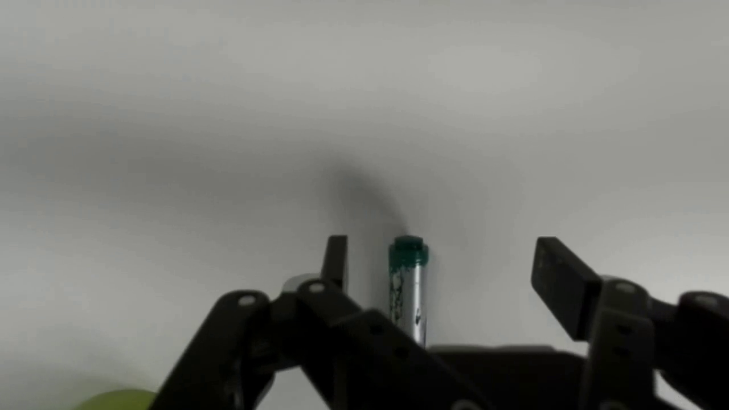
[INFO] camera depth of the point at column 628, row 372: 0.08 metres
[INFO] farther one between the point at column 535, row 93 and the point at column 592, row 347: the point at column 535, row 93
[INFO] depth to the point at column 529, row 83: 0.20 metres
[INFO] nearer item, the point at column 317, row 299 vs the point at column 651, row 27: the point at column 317, row 299
